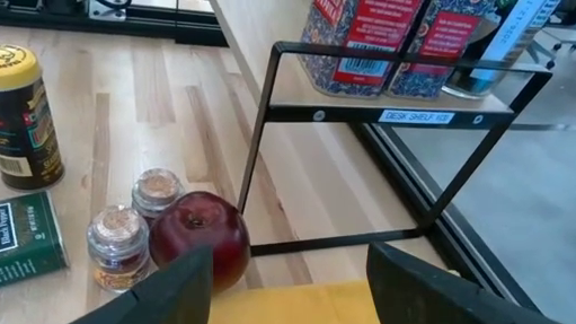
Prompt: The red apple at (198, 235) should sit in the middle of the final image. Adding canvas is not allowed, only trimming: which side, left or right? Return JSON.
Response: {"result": "right"}

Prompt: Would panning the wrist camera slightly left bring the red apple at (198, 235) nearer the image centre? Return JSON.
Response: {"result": "yes"}

